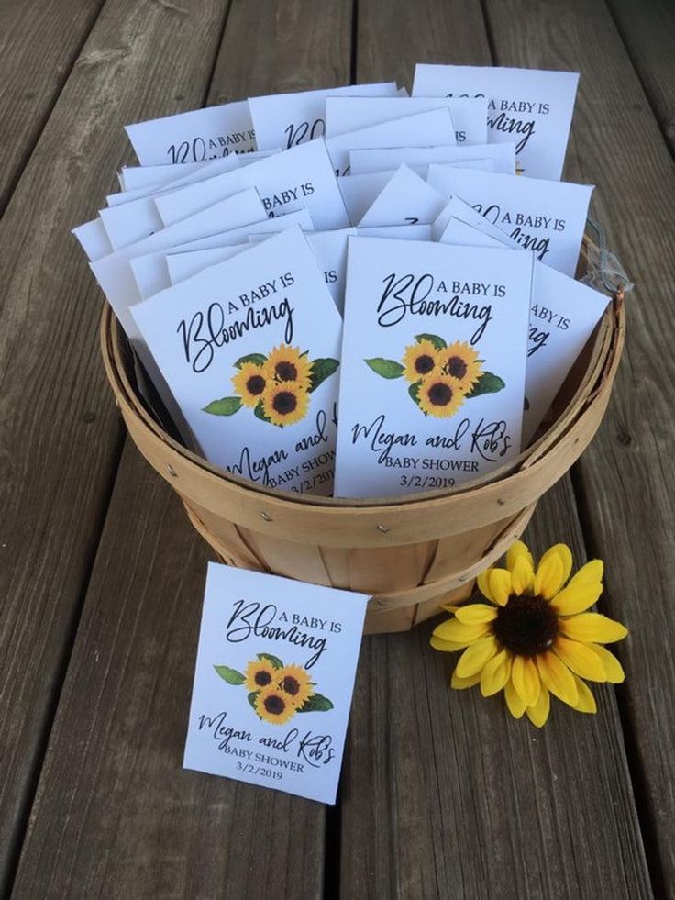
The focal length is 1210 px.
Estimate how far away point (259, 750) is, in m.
0.595
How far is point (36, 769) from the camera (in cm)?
61.2
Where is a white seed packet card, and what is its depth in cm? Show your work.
Pixel: (255, 363)
Edges: (227, 261), (291, 490)
Size in the image = √((291 - 227)² + (490 - 261)²) = 238 px
True size ≈ 10.8 cm
Depth = focal length × true size / size in the image = 1210 × 10.8 / 238 = 54.9 cm
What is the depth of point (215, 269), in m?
0.538
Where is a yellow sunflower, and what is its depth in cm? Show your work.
Pixel: (534, 634)
Edges: (437, 649), (620, 623)
Size in the image = √((620 - 437)² + (649 - 623)²) = 185 px
True size ≈ 9.4 cm
Depth = focal length × true size / size in the image = 1210 × 9.4 / 185 = 61.5 cm
